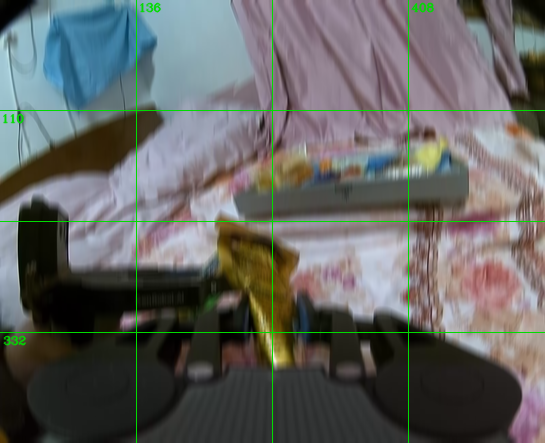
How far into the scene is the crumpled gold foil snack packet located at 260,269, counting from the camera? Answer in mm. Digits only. 135
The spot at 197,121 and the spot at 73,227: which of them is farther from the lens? spot at 197,121
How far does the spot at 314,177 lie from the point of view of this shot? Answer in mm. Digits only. 450
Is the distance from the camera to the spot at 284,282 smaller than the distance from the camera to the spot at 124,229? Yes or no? Yes.
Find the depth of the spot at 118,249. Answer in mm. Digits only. 562
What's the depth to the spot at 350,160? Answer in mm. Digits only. 510
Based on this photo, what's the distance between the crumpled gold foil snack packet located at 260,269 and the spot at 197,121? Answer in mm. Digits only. 1328
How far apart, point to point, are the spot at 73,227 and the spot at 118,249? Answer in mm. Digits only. 189
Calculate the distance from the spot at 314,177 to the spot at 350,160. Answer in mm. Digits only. 122
